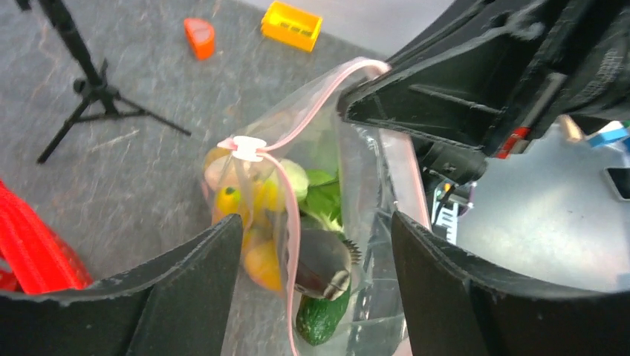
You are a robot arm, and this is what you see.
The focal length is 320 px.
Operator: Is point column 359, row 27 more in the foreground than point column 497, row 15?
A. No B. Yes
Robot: A
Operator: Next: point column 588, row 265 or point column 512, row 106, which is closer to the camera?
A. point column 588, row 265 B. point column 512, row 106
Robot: B
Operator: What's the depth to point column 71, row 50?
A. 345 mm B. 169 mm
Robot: A
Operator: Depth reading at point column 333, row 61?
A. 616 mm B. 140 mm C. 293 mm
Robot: A
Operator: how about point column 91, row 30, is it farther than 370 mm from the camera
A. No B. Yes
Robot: B
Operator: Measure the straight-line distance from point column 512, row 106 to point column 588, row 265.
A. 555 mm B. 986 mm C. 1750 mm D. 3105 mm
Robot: A
